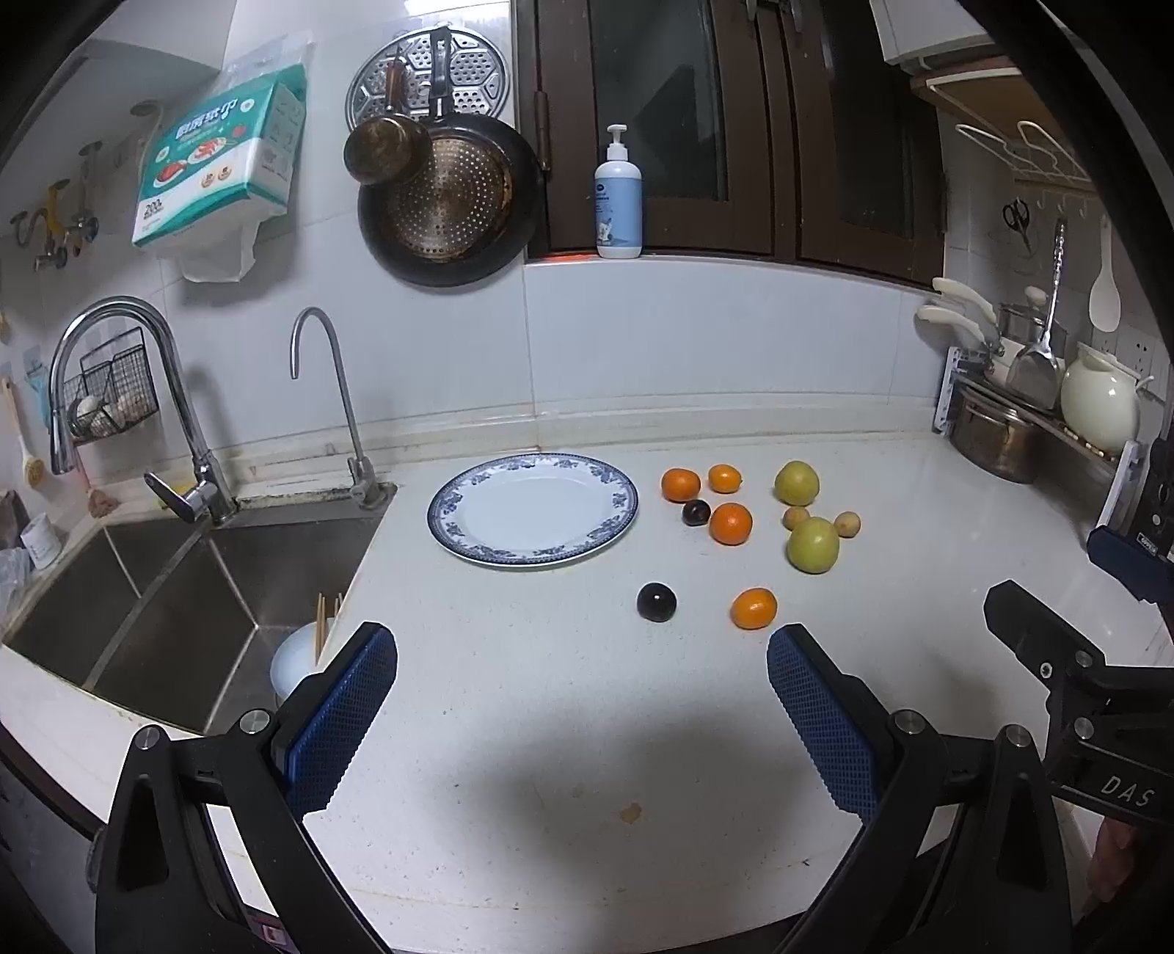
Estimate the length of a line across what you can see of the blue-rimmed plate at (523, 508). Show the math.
Physical size ~ 21.2 cm
Opposite edges: (428, 509), (636, 509)
Apparent size = 636 - 428 = 208 px
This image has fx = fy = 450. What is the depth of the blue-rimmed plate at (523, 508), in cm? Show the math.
Depth = focal length * physical size / apparent size = 450 * 21.2 / 208 = 45.9 cm
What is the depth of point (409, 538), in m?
0.428
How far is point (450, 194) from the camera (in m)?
0.395
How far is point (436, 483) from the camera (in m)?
0.532
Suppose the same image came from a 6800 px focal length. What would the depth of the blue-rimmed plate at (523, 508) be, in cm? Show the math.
Depth = focal length * physical size / apparent size = 6800 * 21.2 / 208 = 693.1 cm
